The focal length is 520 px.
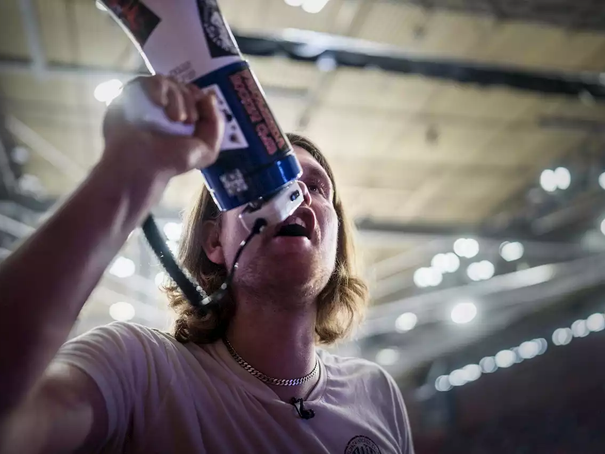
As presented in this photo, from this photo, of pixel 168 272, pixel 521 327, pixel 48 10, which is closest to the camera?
pixel 168 272

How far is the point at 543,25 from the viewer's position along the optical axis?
3.36m

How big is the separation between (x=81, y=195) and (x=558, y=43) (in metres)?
3.89

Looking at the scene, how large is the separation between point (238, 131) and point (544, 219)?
5.84 m

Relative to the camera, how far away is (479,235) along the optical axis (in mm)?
5401

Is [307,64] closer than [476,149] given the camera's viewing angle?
Yes

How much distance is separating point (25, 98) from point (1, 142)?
551 millimetres

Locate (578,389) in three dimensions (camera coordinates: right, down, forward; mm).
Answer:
(3969, 2337, 7411)

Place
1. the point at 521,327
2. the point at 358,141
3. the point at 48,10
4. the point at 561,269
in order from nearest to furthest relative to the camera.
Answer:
the point at 48,10 < the point at 358,141 < the point at 561,269 < the point at 521,327

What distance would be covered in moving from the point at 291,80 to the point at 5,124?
2.45 metres

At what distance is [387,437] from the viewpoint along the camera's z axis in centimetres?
105

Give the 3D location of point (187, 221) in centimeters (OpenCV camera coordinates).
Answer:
(-28, -1, 129)

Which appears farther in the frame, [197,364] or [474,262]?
[474,262]

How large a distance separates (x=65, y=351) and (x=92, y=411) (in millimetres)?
87

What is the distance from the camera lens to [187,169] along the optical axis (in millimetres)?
565

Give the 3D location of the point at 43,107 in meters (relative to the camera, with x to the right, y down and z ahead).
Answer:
(-2.08, -0.96, 4.25)

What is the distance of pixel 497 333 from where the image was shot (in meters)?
9.20

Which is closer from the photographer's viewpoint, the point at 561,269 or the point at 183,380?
the point at 183,380

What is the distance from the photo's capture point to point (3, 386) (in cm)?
44

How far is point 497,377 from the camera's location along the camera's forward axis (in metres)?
9.40

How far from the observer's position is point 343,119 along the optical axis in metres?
4.39

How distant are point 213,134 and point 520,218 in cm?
542

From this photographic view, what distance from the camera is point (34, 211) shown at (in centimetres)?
453
